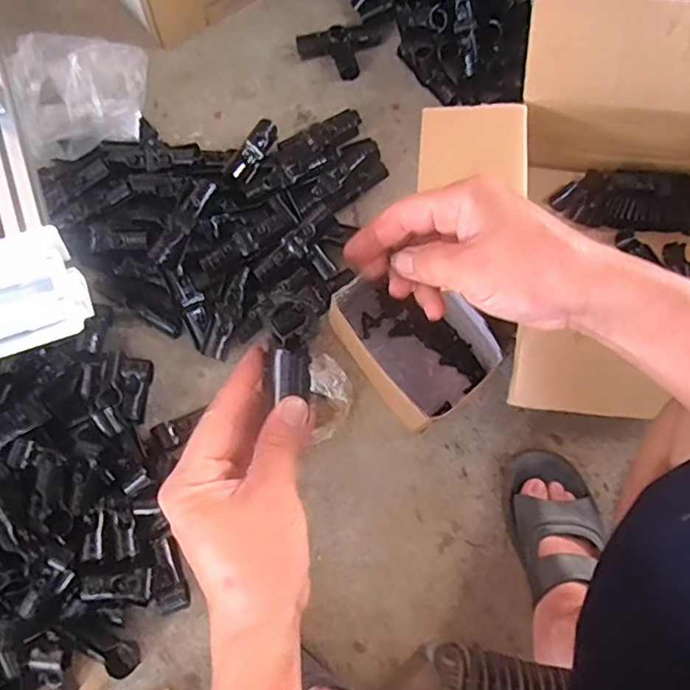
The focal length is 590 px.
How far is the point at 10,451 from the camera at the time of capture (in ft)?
2.16

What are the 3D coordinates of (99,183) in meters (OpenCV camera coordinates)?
(-0.349, -0.230, 0.833)

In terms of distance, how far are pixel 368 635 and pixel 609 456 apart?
379 millimetres

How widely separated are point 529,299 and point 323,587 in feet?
1.65

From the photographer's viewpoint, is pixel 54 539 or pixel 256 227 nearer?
pixel 54 539

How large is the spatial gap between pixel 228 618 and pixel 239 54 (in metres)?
0.92

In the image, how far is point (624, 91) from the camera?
2.570 feet

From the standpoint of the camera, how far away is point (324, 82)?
0.94m

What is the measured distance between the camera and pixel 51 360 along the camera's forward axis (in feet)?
2.45

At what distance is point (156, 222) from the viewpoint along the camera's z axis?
81.0 cm

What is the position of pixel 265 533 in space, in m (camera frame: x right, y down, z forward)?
(-0.042, 0.098, 0.305)

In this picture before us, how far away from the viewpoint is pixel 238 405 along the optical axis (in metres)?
0.34

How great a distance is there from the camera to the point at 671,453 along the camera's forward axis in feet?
1.45

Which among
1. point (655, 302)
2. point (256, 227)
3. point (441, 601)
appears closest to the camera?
point (655, 302)

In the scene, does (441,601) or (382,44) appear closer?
(441,601)

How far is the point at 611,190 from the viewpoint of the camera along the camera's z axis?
0.84 m

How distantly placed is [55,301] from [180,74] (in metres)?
0.54

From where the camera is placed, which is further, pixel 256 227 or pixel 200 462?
pixel 256 227

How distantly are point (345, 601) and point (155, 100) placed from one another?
2.586 feet

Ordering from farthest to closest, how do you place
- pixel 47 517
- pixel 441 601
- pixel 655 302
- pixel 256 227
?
1. pixel 256 227
2. pixel 441 601
3. pixel 47 517
4. pixel 655 302

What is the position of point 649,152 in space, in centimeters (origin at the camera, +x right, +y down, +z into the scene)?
(43.8, -27.7, 84.2)

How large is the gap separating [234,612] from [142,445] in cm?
44.9

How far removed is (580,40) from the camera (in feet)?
2.50
